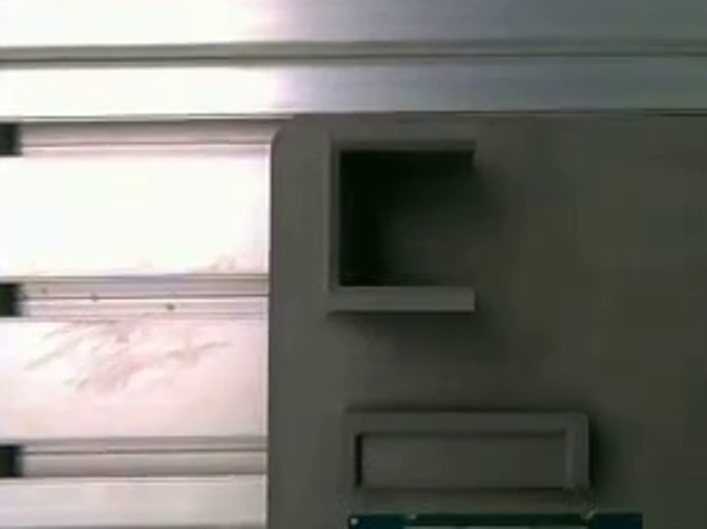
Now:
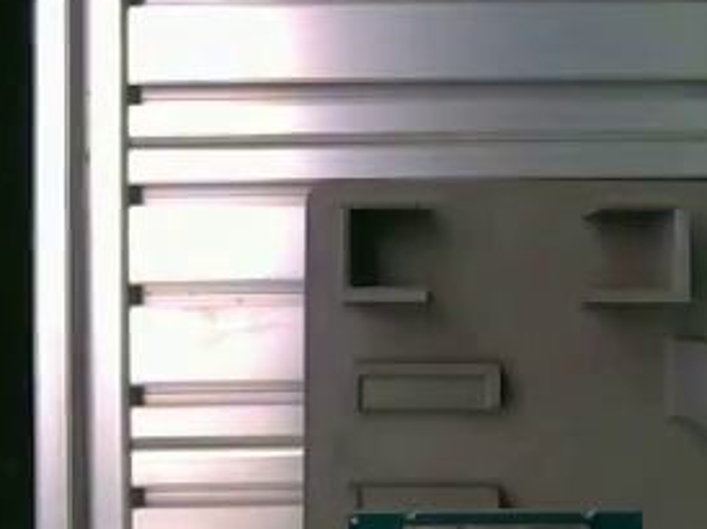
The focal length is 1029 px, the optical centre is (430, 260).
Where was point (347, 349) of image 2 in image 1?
[336, 387]
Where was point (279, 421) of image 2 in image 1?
[229, 503]
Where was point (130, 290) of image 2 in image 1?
out of view
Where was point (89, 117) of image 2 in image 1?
out of view
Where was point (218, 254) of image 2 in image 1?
[130, 234]
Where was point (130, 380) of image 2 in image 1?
out of view
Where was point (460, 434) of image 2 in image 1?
hidden
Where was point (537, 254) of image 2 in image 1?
[643, 233]
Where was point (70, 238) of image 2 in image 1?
out of view
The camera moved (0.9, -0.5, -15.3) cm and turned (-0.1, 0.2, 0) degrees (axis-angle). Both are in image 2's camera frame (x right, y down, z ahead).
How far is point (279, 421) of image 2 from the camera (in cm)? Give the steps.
Same point in image 1: (229, 503)
Lens distortion: small
With the camera's turn undone = (229, 503) rotated by (0.1, -0.2, 0) degrees = (225, 501)
Shift in y = 501 - 421 = 80 px
Pixels from centre = 501 - 260 = 241 px
Depth = (focal length * move down - pixels from centre * move ahead) / shift = (1029 * (-0.5) - 241 * (-15.3)) / 80 = (-514.5 - (-3687.3)) / 80 = 3172.8 / 80 = 39.7 cm
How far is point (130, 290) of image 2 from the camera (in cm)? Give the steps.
Same point in image 1: out of view, so can't triangulate
Estimated depth ~ 40.8 cm
